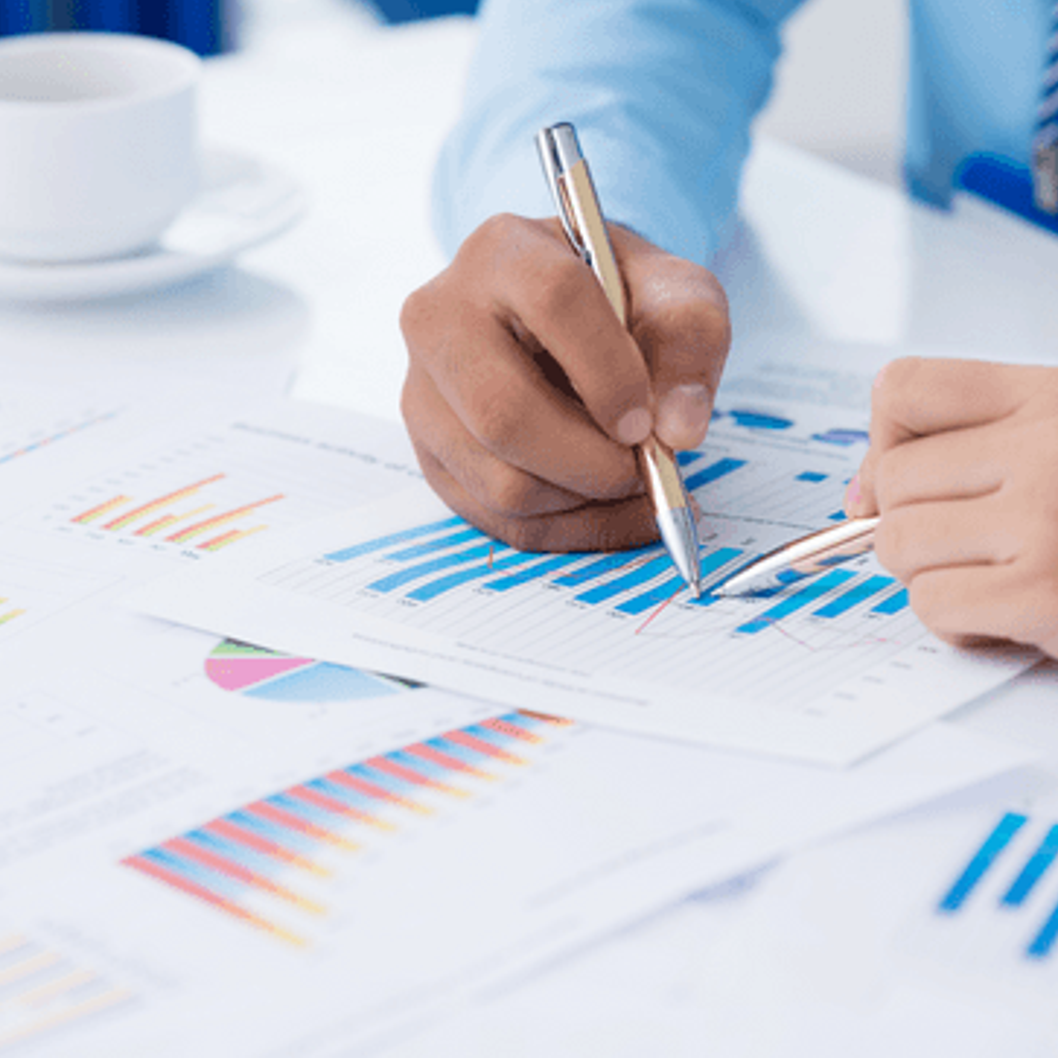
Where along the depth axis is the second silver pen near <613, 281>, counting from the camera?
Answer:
0.599 m.
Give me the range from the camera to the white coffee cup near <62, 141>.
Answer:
0.707 m.
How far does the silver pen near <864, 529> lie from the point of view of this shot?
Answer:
0.565 m.
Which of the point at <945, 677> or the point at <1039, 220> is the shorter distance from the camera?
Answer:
The point at <945, 677>.
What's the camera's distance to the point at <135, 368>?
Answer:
0.700 m.
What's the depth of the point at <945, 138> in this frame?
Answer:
0.871 m.
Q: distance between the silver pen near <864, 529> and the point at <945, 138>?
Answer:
0.345 m.
